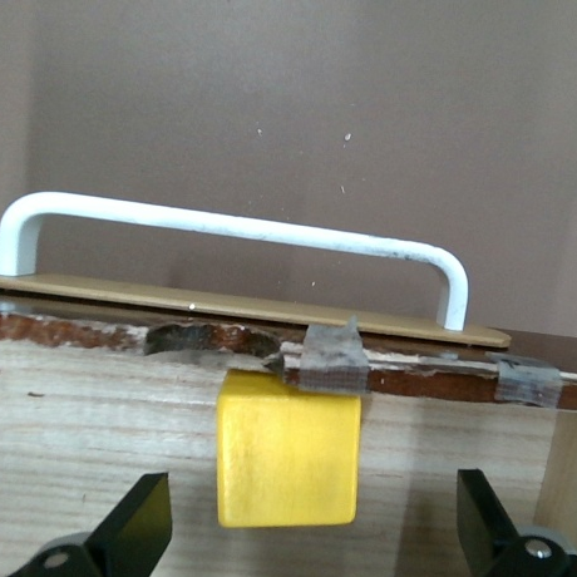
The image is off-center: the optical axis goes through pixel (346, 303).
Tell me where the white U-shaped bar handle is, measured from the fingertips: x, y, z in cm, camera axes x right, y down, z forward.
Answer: [-10.0, -8.5, -0.2]
